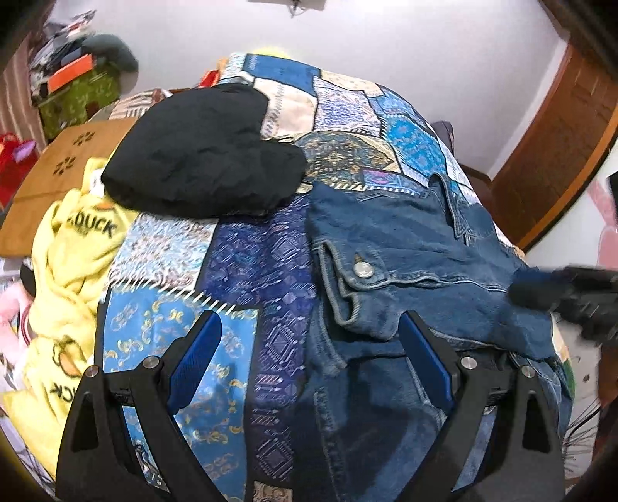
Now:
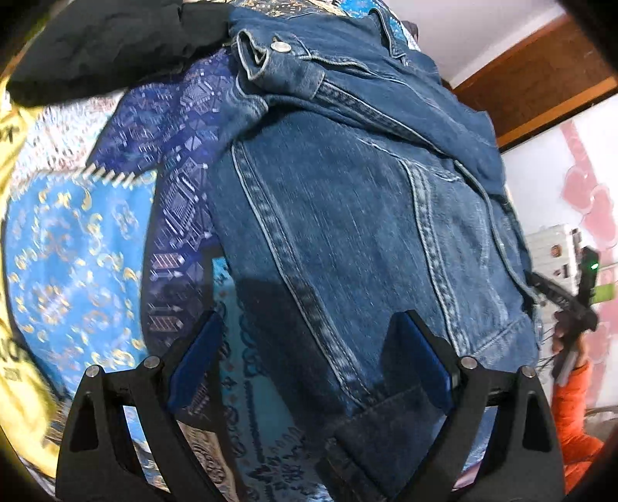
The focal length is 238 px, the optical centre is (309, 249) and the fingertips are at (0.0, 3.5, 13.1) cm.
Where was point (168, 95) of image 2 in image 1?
[256, 238]
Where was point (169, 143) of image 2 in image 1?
[268, 292]
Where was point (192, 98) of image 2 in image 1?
[282, 253]
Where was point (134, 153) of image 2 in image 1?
[234, 288]
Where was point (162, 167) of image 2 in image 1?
[262, 308]
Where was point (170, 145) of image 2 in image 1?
[269, 295]
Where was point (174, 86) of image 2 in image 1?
[261, 230]
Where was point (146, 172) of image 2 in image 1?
[249, 310]
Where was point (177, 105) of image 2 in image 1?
[268, 254]
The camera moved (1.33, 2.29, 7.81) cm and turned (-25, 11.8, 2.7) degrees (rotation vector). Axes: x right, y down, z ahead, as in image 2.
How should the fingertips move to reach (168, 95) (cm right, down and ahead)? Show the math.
In image 1: (256, 238)
Lens distortion: too large to triangulate
Depth: about 17.0 cm
Right of the camera: about -14.3 cm
Down from the camera: about -15.6 cm
From the fingertips = (right, down, depth) - fingertips = (-14.3, -15.6, 17.0) - (0.0, 3.5, 13.1) = (-14.3, -19.1, 3.9) cm
If I closed now, would that point be between the fingertips? no
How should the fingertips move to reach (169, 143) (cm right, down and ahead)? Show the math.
In image 1: (268, 292)
Lens distortion: too large to triangulate
Depth: about 14.2 cm
Right of the camera: about -10.4 cm
Down from the camera: about -7.9 cm
From the fingertips = (right, down, depth) - fingertips = (-10.4, -7.9, 14.2) - (0.0, 3.5, 13.1) = (-10.4, -11.4, 1.1) cm
If I closed now, would that point be between the fingertips? no
